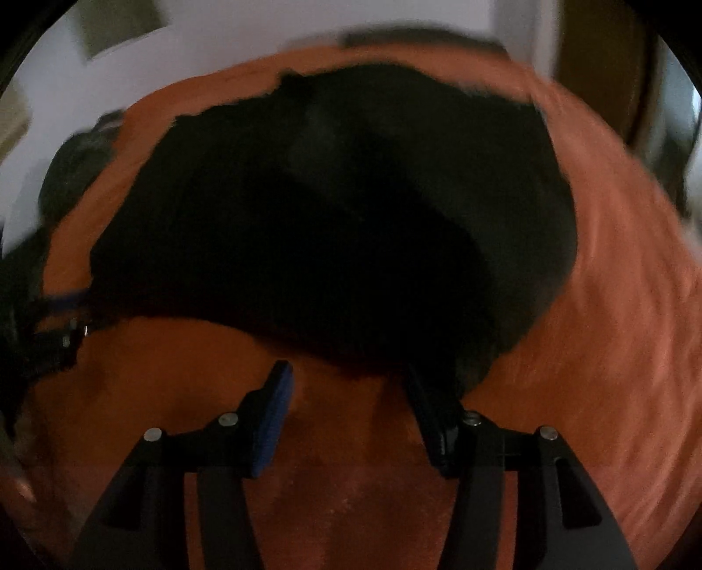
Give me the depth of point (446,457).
2.7 in
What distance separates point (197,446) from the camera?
2.5 in
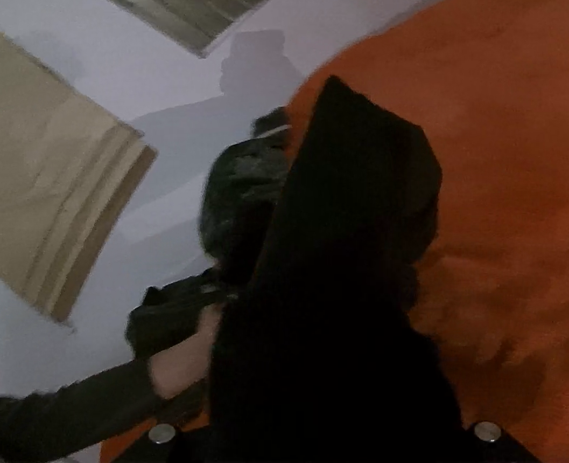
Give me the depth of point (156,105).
37.9 in
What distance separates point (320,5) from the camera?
44.0 in
